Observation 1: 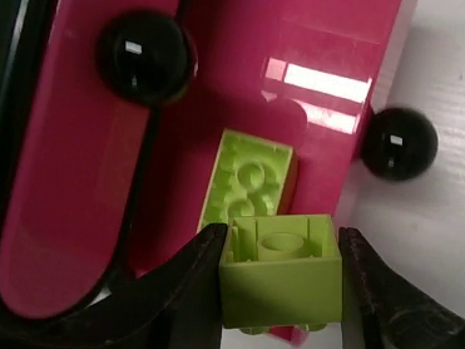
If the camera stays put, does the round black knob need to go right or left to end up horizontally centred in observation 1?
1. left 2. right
1. left

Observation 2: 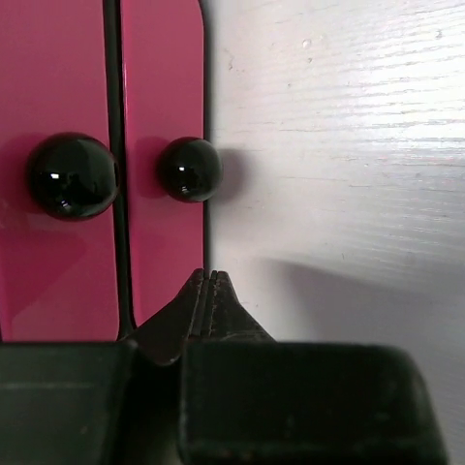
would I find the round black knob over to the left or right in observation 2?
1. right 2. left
2. left

